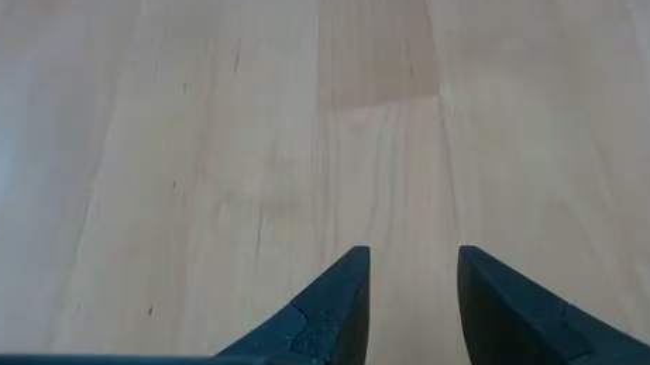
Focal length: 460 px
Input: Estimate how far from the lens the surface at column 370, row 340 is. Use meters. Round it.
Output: 0.13 meters.
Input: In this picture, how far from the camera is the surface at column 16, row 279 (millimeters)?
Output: 185 millimeters.
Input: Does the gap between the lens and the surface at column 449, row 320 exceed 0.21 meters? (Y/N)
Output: N.
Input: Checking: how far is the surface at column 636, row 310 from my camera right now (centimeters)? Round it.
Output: 12 centimeters.
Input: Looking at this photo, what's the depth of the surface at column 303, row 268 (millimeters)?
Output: 151 millimeters.
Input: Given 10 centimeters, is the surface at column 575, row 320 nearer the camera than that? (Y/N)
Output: Y.
